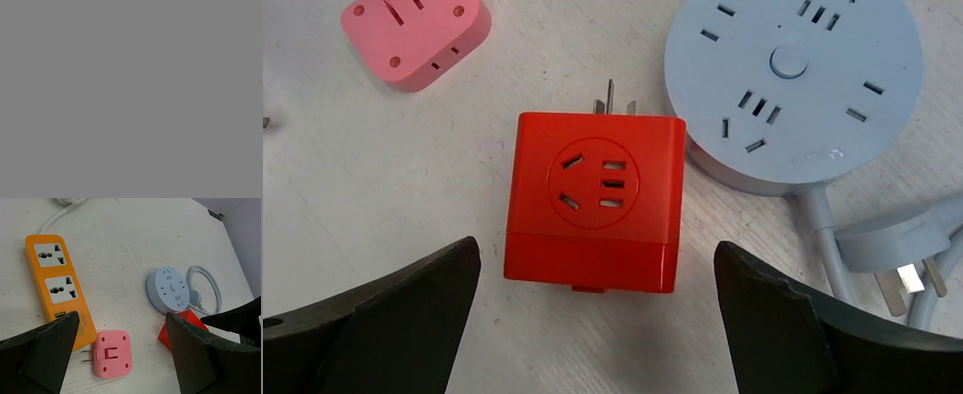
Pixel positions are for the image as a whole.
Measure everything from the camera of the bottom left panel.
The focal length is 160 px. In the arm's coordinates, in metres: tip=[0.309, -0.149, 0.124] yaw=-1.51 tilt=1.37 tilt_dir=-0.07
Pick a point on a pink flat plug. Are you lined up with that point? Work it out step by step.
Pink flat plug: pixel (112, 353)
Going straight down, the gripper lands at: (91, 331)
Gap right in the picture ≈ 0.041 m
Gap up in the picture ≈ -0.023 m
Picture right, in the arm's axes = (cos(yaw), sin(yaw)) = (cos(-1.51), sin(-1.51)) = (0.061, -0.998)
Picture up, in the arm's axes = (-sin(yaw), cos(yaw)) = (0.998, 0.061)
Move = gap right · picture right + gap up · picture up = 0.041 · (0.061, -0.998) + (-0.023) · (0.998, 0.061) = (-0.020, -0.042) m
New position = tip + move = (0.309, -0.149) + (-0.020, -0.042) = (0.289, -0.191) m
Length of the move = √((-0.020)² + (-0.042)²) = 0.047 m
Lined up (within 0.02 m)? 0.047 ≥ 0.02, so no
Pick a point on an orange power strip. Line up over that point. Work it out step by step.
Orange power strip: pixel (57, 284)
Going straight down, the gripper lands at: (91, 331)
Gap right in the picture ≈ -0.052 m
Gap up in the picture ≈ 0.053 m
Picture right, in the arm's axes = (cos(yaw), sin(yaw)) = (cos(-1.51), sin(-1.51)) = (0.061, -0.998)
Picture up, in the arm's axes = (-sin(yaw), cos(yaw)) = (0.998, 0.061)
Move = gap right · picture right + gap up · picture up = -0.052 · (0.061, -0.998) + 0.053 · (0.998, 0.061) = (0.050, 0.055) m
New position = tip + move = (0.309, -0.149) + (0.050, 0.055) = (0.359, -0.094) m
Length of the move = √(0.050² + 0.055²) = 0.074 m
Already lined up (within 0.02 m)? 0.074 ≥ 0.02, so no
